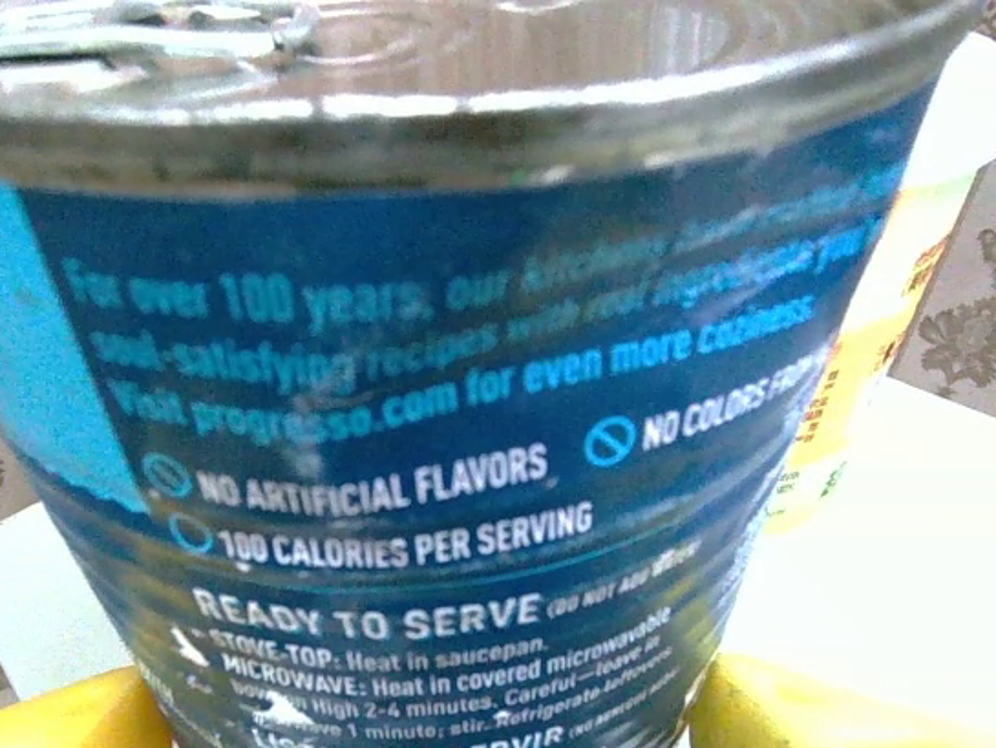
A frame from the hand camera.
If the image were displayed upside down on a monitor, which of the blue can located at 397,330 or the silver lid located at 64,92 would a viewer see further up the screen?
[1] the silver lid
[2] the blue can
2

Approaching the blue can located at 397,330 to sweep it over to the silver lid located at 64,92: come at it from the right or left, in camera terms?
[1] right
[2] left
1

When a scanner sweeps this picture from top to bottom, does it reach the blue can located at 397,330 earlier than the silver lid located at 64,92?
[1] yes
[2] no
2

